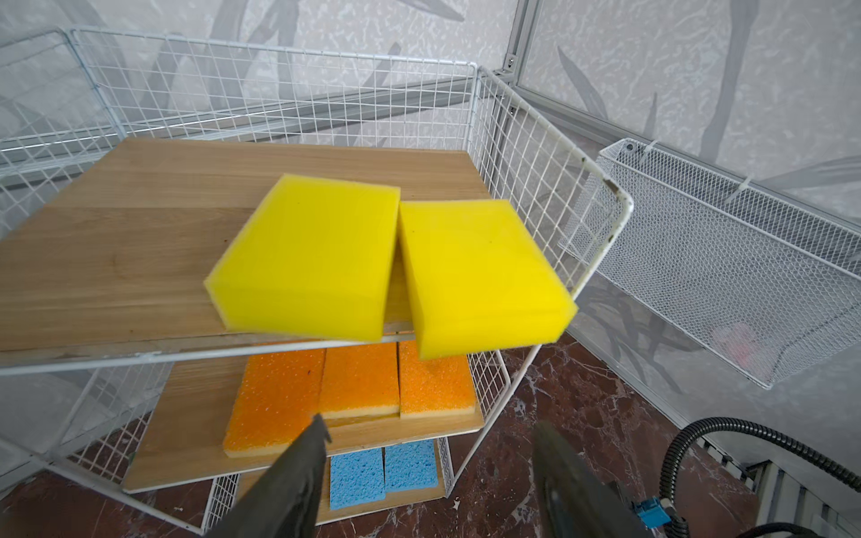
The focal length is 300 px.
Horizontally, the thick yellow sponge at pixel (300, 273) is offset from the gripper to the left.
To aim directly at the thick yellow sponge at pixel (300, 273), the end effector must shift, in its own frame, up.
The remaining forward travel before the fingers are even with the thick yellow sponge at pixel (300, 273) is 0.052 m.
